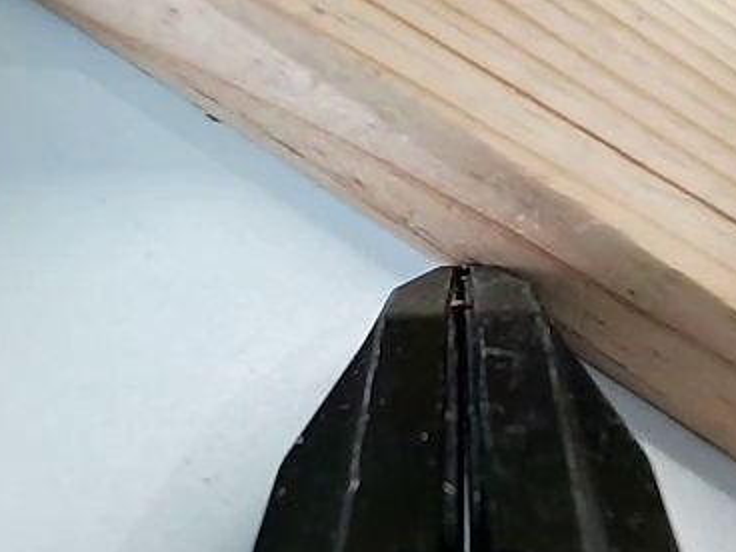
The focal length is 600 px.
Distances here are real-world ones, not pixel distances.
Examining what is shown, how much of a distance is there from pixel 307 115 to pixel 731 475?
9.0 cm

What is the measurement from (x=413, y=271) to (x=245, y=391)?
33 millimetres

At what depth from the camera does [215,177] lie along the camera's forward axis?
3.98 inches

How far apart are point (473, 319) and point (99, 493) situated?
0.052m

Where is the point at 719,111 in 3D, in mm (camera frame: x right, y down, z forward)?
(56, -26, 90)

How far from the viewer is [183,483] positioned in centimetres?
8.4

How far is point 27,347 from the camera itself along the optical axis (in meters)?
0.087

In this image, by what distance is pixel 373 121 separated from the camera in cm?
8.8

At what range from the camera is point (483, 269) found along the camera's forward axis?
0.270 ft

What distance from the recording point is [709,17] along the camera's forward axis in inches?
4.05

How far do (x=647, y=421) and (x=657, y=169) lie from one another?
4.1 cm

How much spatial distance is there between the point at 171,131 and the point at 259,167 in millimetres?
15

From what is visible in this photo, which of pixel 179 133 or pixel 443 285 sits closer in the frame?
pixel 443 285

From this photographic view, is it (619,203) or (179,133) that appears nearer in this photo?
(619,203)

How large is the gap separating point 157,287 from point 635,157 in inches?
2.79

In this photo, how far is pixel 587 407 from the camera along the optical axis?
0.201 ft

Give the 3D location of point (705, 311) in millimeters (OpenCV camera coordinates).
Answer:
(43, 5, 74)

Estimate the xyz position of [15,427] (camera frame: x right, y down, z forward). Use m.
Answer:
(-0.044, 0.019, 0.084)

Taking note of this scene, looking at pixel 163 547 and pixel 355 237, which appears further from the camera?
pixel 355 237

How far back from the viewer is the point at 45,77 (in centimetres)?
10.2

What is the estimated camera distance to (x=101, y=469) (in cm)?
8.3
